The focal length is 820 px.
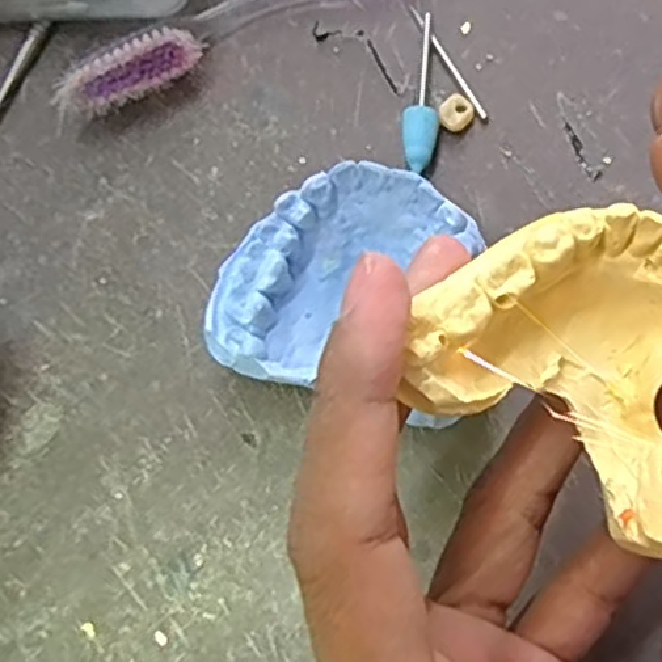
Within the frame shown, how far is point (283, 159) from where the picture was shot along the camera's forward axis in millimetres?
237

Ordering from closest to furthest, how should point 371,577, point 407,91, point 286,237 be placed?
point 371,577 → point 286,237 → point 407,91

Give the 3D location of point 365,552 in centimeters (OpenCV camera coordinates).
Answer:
(0.6, 3.2, 12.6)

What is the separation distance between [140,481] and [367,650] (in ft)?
0.374

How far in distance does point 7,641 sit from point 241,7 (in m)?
0.180

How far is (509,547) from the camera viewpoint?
165mm

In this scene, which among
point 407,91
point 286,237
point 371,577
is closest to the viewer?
point 371,577

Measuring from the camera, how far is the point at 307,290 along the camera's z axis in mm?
215

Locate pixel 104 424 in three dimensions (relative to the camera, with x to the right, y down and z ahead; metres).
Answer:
(-0.058, 0.023, 0.232)

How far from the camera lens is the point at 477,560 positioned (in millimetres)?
165

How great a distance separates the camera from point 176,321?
23.4 cm

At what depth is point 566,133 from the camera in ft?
0.735

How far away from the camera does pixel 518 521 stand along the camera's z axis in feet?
0.541

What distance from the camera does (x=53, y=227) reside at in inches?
9.66

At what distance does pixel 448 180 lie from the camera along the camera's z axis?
229 millimetres

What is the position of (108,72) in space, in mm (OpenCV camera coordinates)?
(-59, -71, 232)

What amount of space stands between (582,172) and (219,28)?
4.55 inches

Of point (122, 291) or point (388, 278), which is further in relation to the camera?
point (122, 291)

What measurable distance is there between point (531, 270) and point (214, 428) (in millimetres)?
112

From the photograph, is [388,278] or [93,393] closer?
[388,278]

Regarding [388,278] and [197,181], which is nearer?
[388,278]

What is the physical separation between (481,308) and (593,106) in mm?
113

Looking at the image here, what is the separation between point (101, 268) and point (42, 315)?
0.020 metres
